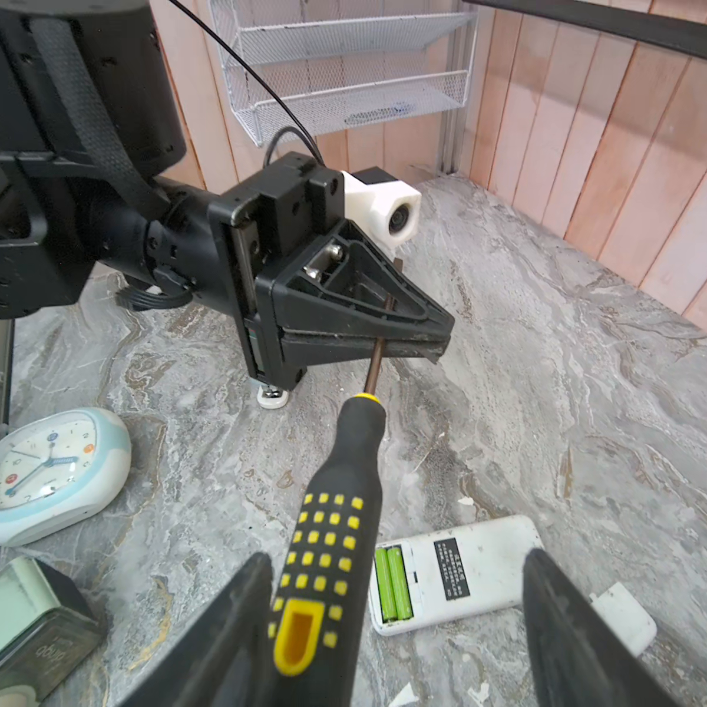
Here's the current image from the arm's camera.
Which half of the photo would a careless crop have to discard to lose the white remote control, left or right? right
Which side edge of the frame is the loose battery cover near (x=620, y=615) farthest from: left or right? left
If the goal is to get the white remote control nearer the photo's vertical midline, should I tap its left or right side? right
